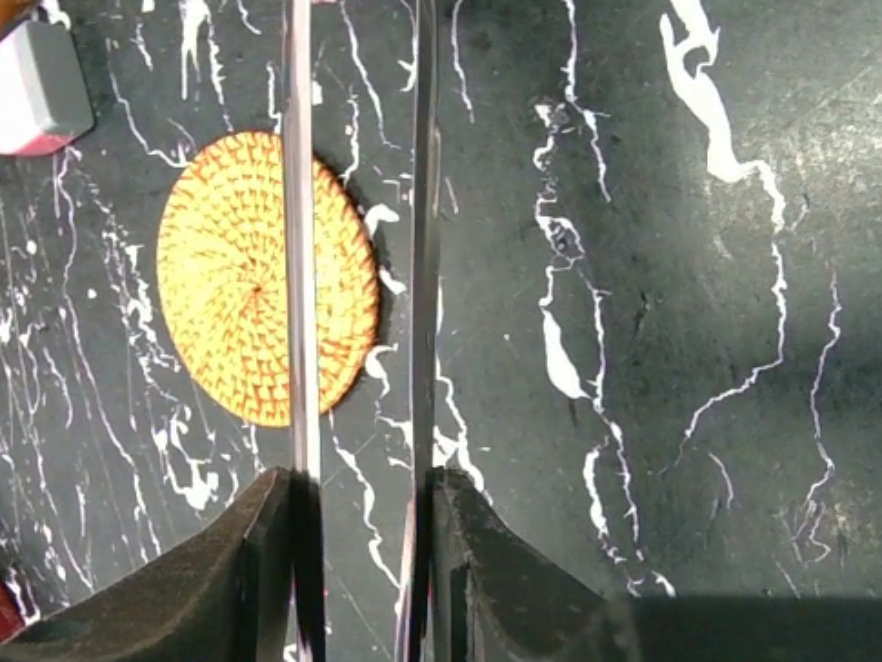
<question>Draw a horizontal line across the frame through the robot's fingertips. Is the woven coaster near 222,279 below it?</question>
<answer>no</answer>
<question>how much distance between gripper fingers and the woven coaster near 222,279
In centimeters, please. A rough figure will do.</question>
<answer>17</answer>
